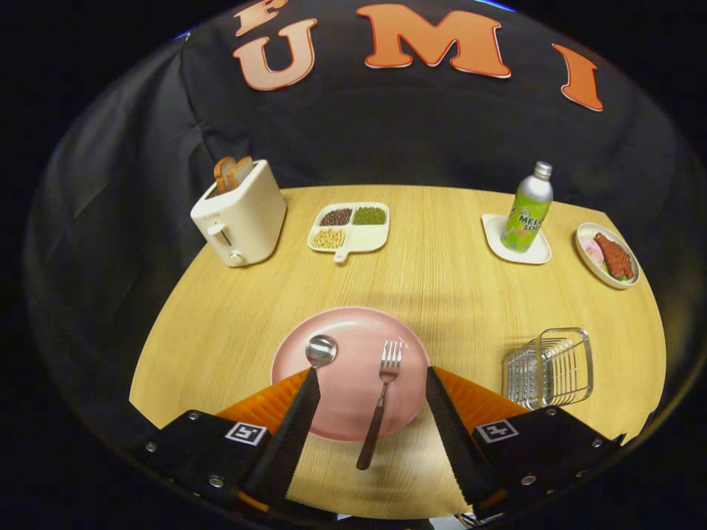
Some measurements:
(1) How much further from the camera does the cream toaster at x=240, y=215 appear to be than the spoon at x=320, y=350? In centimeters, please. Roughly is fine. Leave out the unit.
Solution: 8
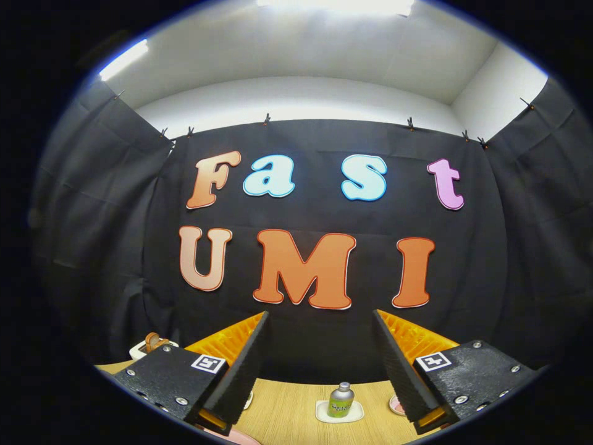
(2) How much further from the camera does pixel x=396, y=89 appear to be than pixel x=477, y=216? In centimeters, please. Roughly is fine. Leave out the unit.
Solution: 67
